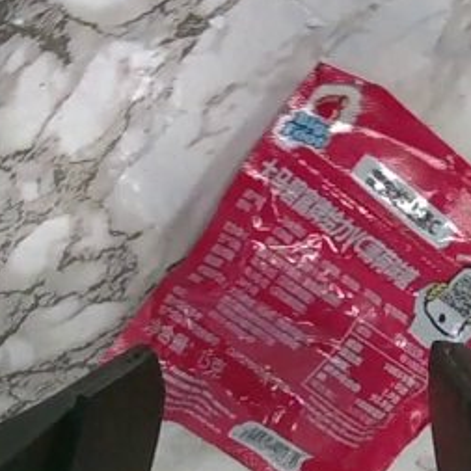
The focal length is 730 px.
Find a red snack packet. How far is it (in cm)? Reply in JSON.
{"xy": [356, 248], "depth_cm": 18.4}
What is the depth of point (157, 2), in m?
0.17
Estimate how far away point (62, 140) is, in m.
0.18
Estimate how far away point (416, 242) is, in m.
0.18
